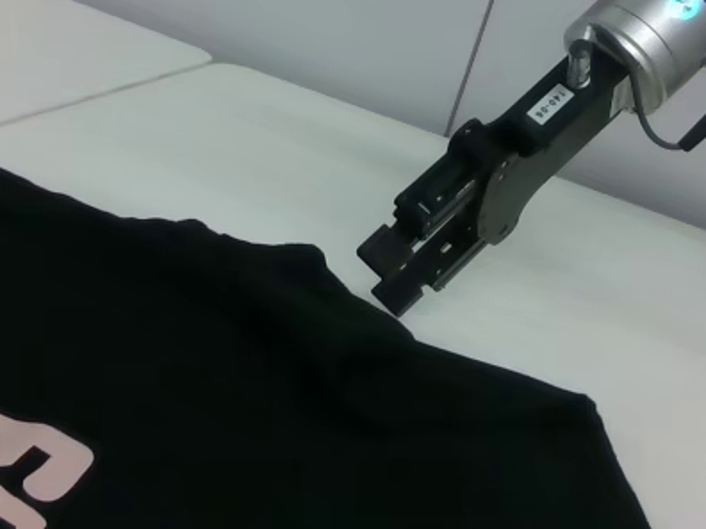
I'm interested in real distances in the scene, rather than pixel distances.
The distance of pixel column 32, row 227 from pixel column 291, row 309 is about 12.8 cm.
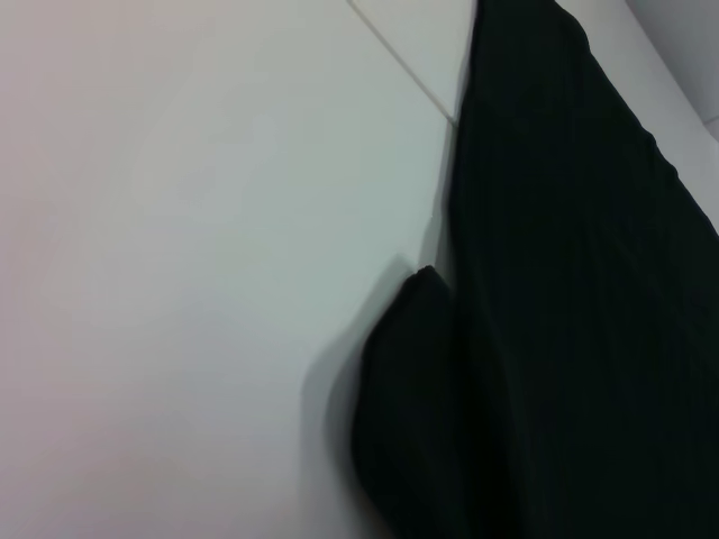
The distance of pixel column 390, row 348 from pixel column 365, row 212 is about 5.5 cm.
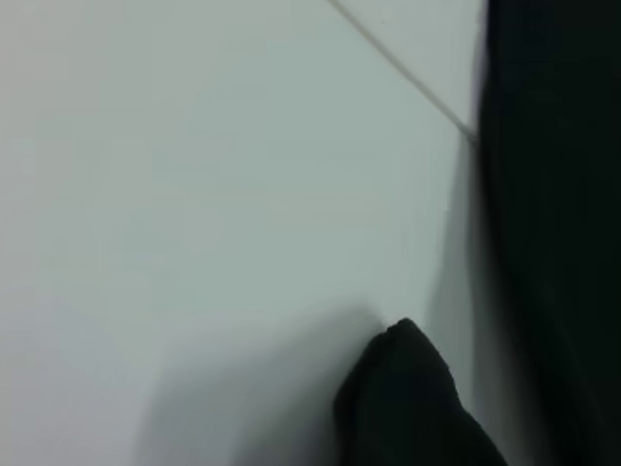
The distance of pixel column 60, row 224 from pixel column 506, row 105 is about 21.8 cm.
